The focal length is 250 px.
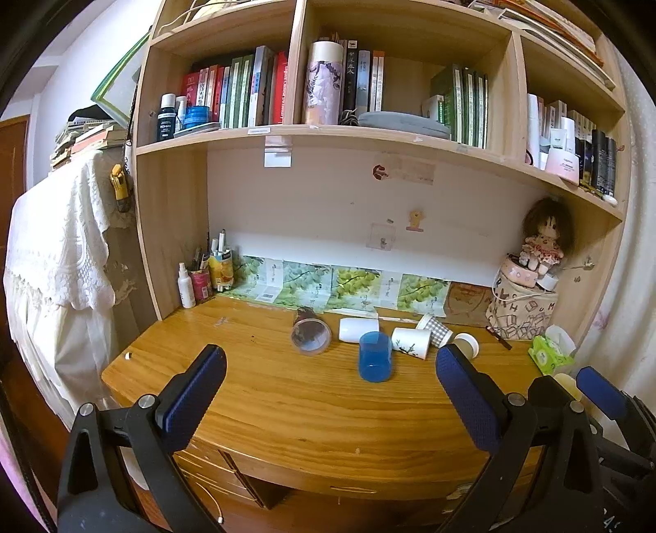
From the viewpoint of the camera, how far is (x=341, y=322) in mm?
577

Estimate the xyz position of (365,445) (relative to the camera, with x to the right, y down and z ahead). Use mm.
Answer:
(60, 277, 338)

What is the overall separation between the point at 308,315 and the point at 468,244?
49.6cm

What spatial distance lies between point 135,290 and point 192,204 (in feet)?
0.994

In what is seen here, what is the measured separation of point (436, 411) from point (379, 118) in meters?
0.531

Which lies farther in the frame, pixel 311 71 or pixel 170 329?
pixel 170 329

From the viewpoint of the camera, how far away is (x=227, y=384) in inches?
16.99

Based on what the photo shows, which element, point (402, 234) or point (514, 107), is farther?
point (402, 234)

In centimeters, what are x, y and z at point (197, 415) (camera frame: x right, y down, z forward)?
(-4.9, 5.3, 7.5)

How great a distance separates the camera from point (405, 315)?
71.4 cm

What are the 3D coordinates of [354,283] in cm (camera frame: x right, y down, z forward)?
(7.9, 2.8, 76.0)

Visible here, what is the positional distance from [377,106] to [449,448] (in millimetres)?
655

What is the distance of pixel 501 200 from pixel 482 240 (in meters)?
0.134

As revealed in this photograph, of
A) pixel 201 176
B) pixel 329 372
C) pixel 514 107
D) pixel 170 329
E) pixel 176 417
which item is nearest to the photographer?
pixel 176 417

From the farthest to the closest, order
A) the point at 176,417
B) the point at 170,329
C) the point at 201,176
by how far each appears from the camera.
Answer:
the point at 201,176
the point at 170,329
the point at 176,417

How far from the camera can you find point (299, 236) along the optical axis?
0.734 m

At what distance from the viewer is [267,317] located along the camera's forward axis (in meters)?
0.653

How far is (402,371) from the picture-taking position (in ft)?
1.641

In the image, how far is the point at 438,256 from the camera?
68.2cm

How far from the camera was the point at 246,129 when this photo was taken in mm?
354

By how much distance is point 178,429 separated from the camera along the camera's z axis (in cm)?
6.1

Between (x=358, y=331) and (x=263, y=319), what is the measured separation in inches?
10.10
